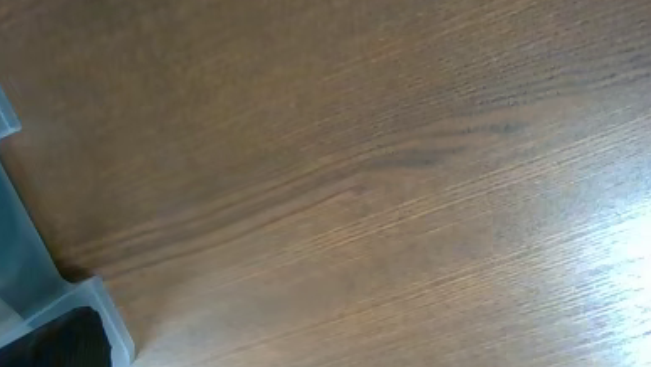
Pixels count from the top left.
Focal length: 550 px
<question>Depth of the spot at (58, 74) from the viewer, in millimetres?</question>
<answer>approx. 333mm</answer>
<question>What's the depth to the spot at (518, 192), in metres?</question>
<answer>approx. 0.314m</answer>
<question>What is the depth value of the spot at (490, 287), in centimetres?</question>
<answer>approx. 33.2cm</answer>
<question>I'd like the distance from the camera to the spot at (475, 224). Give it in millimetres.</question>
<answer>approx. 323mm</answer>
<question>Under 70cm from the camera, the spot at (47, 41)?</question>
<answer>yes</answer>
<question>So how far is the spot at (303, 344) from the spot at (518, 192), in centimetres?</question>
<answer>approx. 16.5cm</answer>
